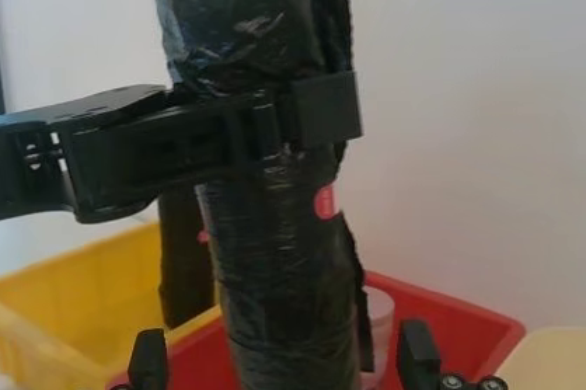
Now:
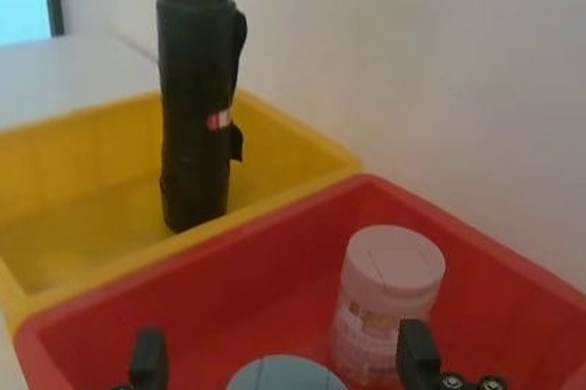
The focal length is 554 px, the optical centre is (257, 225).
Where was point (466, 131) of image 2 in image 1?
[382, 221]
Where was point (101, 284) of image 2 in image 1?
hidden
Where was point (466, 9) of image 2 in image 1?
[366, 139]
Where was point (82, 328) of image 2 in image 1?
hidden
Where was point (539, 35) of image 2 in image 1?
[416, 149]
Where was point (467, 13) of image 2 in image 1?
[367, 141]
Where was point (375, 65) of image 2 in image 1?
hidden
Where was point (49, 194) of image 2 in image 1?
[65, 316]
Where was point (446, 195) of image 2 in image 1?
[378, 271]
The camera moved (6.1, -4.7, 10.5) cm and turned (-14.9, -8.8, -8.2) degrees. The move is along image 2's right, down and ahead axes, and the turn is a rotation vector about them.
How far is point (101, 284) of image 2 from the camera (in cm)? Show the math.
Same point in image 1: hidden, so can't triangulate
Estimated depth ≈ 26.6 cm
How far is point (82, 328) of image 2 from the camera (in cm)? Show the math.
Same point in image 1: hidden, so can't triangulate
Estimated depth ≈ 25.8 cm
